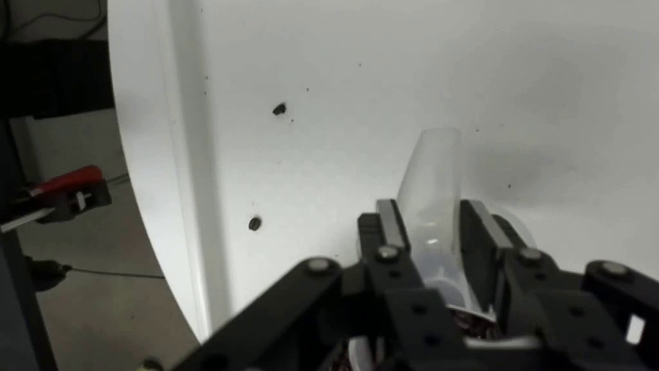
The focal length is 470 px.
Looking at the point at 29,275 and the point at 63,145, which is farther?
the point at 63,145

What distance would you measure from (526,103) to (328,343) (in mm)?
230

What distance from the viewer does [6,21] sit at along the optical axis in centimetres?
129.5

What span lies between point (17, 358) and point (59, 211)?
11.5cm

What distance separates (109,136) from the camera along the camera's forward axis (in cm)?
129.6

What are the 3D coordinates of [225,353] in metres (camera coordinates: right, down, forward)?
(-0.020, 0.033, 0.093)

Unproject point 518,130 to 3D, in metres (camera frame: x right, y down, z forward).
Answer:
(0.120, -0.035, 0.299)

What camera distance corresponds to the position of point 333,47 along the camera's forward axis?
0.316 metres

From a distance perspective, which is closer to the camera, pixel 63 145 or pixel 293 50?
pixel 293 50

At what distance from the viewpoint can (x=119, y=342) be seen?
150.1cm

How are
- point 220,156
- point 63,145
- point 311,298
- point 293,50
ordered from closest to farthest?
1. point 311,298
2. point 293,50
3. point 220,156
4. point 63,145

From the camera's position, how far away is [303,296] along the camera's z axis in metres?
0.110

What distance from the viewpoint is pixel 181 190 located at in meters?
0.358

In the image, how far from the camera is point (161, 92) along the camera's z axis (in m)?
0.365

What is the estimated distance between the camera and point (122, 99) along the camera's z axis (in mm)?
377

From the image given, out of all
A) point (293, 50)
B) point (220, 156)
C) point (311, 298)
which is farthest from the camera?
point (220, 156)

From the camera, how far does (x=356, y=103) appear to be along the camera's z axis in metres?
0.322

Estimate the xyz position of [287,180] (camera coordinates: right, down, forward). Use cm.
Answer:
(-3.1, -0.4, 35.1)

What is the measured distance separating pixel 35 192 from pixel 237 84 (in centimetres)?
19.5

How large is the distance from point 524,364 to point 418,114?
0.236 meters

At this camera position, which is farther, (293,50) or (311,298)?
(293,50)

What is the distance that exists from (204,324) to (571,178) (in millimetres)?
293

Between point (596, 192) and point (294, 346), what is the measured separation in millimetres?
264
